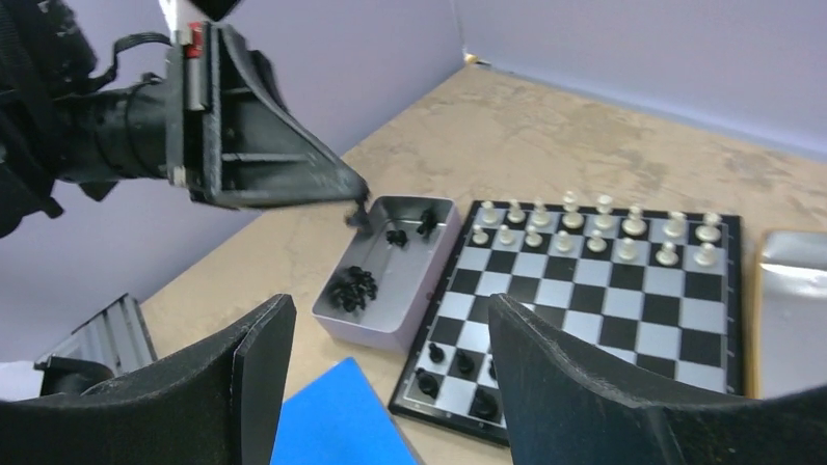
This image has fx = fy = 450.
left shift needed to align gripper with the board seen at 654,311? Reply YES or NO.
NO.
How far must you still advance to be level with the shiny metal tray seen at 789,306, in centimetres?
12.5
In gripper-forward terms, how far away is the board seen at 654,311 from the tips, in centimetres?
13.3
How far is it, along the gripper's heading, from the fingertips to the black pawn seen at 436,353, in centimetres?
12.2
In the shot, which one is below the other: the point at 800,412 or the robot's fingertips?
The point at 800,412.
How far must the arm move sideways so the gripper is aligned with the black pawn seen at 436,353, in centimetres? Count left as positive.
-4.3
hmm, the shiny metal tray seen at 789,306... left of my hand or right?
right
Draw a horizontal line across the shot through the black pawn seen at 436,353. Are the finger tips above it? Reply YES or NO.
YES.
